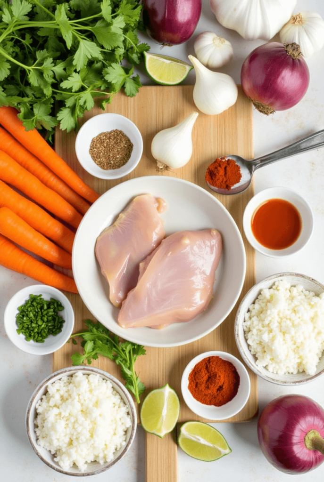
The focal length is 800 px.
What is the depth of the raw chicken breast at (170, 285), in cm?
95.4
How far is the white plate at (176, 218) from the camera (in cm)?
97.3
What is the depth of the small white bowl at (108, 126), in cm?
98.2
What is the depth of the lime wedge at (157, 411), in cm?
97.1
